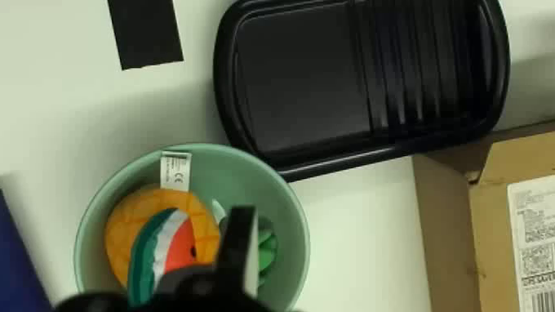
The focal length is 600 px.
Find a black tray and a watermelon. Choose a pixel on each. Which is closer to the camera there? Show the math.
Black tray: at (298, 86), depth ≈ 50.6 cm
Watermelon: at (157, 256), depth ≈ 38.6 cm
Compare the depths: 38.6 < 50.6
Closer to the camera: watermelon
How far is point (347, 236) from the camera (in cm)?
54.5
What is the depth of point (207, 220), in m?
0.432
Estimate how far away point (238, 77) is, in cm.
49.2
